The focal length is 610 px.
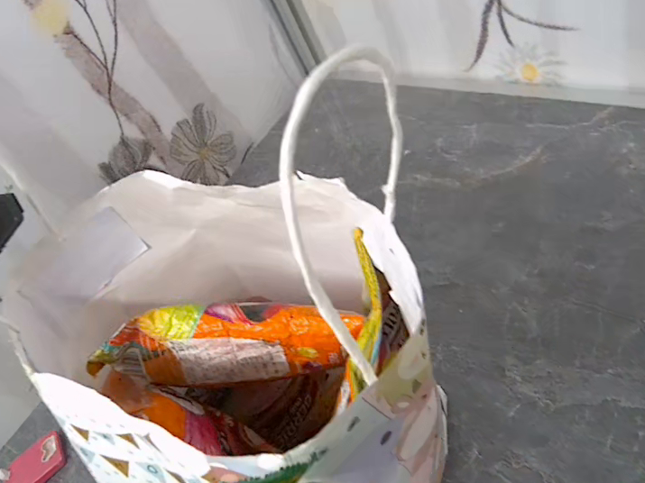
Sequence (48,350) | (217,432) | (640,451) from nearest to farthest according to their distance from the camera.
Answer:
(217,432)
(48,350)
(640,451)

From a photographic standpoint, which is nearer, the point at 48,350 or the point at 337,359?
the point at 337,359

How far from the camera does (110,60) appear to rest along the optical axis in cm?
70.6

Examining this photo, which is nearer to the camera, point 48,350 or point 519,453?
point 48,350

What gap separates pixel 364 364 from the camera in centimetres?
26.9

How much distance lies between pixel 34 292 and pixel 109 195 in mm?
76

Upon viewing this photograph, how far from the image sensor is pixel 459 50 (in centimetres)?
73.6

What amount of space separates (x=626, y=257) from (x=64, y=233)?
0.413 m

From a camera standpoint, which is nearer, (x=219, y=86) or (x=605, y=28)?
(x=605, y=28)

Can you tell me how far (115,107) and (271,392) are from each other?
0.510 metres

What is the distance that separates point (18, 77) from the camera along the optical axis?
636 mm

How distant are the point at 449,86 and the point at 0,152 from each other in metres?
0.517

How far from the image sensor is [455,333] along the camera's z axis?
0.519 m

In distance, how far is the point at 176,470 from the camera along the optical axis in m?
0.248

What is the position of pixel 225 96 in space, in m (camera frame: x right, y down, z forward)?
(-0.136, -0.181, 0.829)

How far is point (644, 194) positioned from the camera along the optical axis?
0.534 meters

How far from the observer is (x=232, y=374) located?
315 mm

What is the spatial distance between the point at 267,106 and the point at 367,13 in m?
0.183

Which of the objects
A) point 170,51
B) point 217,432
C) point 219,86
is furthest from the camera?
point 219,86

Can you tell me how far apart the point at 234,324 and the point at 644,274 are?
0.337 metres

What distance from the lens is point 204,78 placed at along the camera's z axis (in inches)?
31.48

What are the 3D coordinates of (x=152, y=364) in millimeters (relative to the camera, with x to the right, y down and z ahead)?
(-93, 63, 319)

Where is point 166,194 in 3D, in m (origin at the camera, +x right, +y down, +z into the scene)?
(-0.093, -0.026, 0.354)
